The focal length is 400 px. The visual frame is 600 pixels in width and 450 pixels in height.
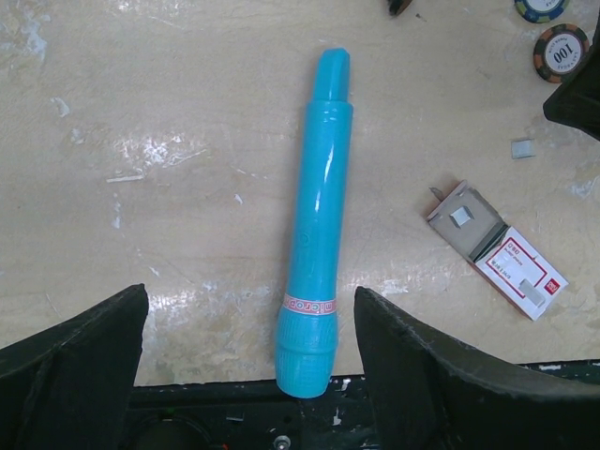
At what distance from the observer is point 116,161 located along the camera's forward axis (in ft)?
0.908

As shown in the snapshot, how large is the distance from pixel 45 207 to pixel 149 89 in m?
0.113

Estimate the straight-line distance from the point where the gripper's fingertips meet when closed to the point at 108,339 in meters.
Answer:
0.054

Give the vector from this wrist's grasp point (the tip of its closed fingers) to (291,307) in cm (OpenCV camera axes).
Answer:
(1.2, 3.0, 12.5)

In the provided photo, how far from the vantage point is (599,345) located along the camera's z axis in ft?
1.124

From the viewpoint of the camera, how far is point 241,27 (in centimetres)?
27.4

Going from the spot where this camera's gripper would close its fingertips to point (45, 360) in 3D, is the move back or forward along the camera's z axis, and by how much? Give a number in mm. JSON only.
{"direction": "back", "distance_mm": 71}

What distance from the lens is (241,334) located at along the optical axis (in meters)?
0.306

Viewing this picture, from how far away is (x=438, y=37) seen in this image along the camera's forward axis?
0.290m

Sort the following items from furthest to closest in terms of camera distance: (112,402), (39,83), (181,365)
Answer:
(181,365), (39,83), (112,402)

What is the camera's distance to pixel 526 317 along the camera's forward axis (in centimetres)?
33.1

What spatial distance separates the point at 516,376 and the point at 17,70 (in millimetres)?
325

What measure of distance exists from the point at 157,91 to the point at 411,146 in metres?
0.184

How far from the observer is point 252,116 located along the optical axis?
283 mm

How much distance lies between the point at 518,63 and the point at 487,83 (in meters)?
0.027

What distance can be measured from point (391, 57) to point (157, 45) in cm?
16.2

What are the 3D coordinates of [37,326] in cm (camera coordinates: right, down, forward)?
(-19.7, 7.6, 28.6)

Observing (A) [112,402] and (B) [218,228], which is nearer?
(A) [112,402]

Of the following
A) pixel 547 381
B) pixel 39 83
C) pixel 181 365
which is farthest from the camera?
pixel 181 365

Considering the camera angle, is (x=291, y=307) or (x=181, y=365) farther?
(x=181, y=365)

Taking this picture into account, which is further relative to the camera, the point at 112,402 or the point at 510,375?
the point at 112,402

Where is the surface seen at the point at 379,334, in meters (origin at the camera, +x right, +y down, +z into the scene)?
(0.022, 0.031, 0.116)

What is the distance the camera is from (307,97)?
0.938 feet

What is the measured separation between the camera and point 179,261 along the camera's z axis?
0.292m

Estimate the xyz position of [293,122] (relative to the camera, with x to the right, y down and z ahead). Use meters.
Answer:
(-0.005, -0.073, 0.287)

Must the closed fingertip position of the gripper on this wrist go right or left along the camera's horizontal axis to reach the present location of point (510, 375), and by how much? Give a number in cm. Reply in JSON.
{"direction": "right", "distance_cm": 5.6}

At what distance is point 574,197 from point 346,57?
0.207 m
